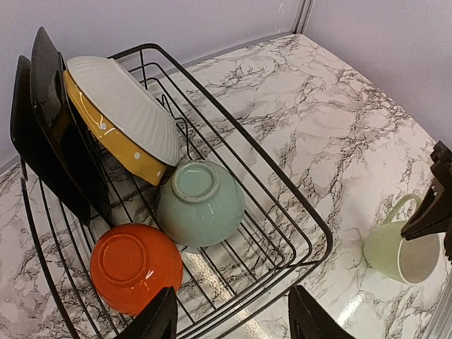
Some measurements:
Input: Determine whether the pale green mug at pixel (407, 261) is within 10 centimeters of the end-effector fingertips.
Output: No.
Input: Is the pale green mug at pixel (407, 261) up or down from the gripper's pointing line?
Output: For pointing at the pale green mug at pixel (407, 261), the required vertical shift in the tool frame is down.
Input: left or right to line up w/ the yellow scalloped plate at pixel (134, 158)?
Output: Left for the yellow scalloped plate at pixel (134, 158).
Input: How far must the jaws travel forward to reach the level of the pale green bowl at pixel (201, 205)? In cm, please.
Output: Estimated 15.8 centimeters.
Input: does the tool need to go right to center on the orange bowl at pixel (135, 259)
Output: No.
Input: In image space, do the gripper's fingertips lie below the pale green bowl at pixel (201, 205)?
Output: Yes.
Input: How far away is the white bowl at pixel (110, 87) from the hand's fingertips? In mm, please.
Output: 212 millimeters.
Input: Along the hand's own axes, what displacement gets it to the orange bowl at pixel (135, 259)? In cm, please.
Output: The hand-frame displacement from the fingertips to the orange bowl at pixel (135, 259) is 9.8 centimeters left, 8.3 centimeters down and 10.3 centimeters forward.
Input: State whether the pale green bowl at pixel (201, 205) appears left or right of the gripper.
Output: My answer: left.
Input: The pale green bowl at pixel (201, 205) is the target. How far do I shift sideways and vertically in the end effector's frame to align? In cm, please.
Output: It's 3.3 centimeters left and 4.8 centimeters down in the gripper's frame.
